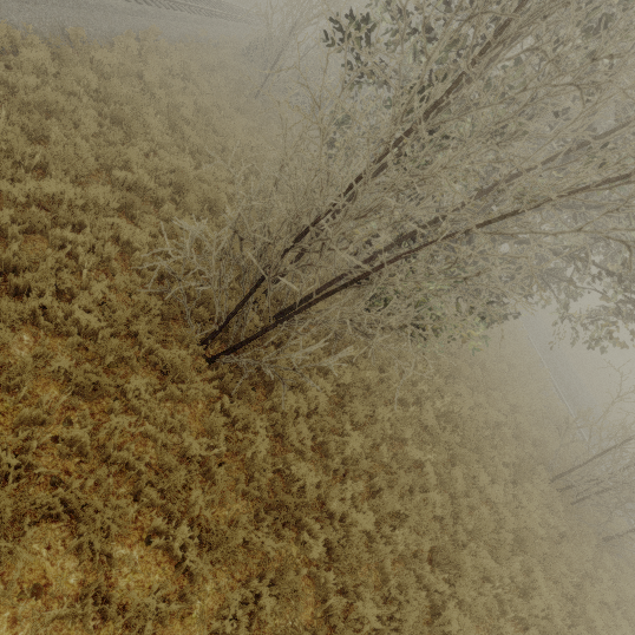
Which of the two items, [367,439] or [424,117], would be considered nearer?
[424,117]

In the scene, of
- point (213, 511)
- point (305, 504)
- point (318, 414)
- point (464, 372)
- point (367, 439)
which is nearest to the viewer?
point (213, 511)

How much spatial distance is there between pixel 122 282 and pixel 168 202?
329cm

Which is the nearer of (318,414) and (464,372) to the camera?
(318,414)

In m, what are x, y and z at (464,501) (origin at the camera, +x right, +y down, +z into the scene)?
(3.38, 4.26, 8.82)

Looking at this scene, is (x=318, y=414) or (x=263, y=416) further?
(x=318, y=414)

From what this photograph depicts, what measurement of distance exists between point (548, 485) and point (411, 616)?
9368 millimetres

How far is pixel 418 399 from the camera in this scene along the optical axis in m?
11.2

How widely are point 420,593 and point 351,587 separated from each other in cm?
157

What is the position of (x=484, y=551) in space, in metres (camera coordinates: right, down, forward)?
(3.62, 5.12, 8.31)

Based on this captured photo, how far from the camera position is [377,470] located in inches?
324

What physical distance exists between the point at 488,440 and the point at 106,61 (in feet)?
52.1

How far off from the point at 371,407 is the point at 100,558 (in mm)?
6020

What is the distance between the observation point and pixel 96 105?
30.5ft

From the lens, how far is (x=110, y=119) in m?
9.87

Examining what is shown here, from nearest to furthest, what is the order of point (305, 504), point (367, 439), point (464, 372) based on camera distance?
point (305, 504), point (367, 439), point (464, 372)

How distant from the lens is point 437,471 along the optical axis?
912cm

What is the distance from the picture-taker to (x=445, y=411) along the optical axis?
11429 millimetres

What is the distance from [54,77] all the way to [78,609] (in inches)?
446

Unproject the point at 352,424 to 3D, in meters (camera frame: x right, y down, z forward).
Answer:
(0.78, 2.47, 8.67)

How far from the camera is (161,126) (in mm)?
10645

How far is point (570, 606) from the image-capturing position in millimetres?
9514

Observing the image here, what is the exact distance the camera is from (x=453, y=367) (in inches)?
533
